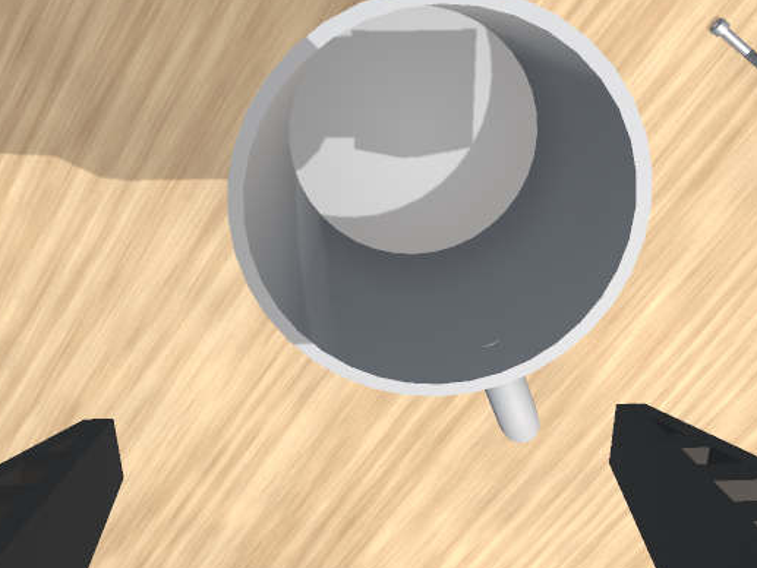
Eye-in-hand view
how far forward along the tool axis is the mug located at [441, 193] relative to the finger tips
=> 12.1 centimetres
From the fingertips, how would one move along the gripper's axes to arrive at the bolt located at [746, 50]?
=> 11.3 centimetres right, 5.0 centimetres up, 11.9 centimetres forward
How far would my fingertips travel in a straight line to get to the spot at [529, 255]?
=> 9.3 centimetres
